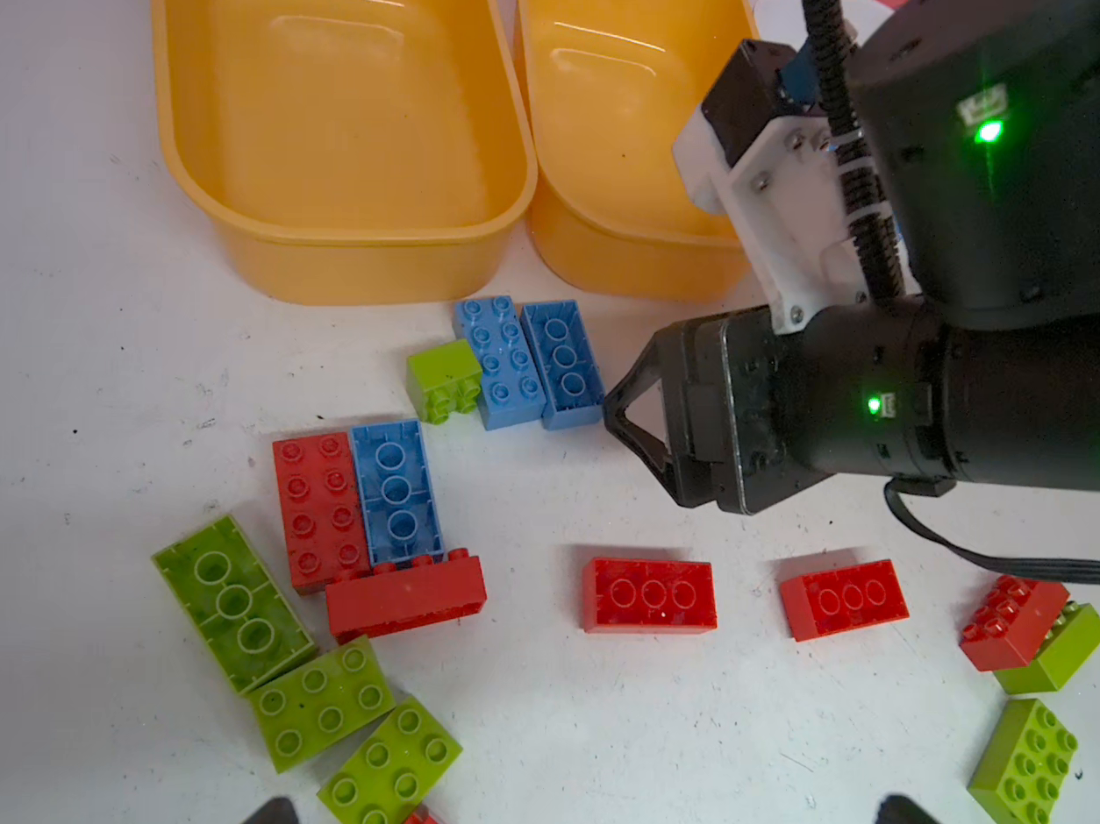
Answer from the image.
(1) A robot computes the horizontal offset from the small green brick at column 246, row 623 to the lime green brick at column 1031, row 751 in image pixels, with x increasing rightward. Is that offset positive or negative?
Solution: Positive.
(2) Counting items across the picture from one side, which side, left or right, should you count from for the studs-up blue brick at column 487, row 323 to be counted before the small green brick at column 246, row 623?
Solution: Right.
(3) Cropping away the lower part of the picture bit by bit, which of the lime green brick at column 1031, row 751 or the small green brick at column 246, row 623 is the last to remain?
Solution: The small green brick.
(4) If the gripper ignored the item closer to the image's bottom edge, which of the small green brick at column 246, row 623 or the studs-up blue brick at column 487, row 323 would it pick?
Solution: The studs-up blue brick.
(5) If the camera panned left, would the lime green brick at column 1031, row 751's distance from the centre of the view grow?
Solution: Yes.
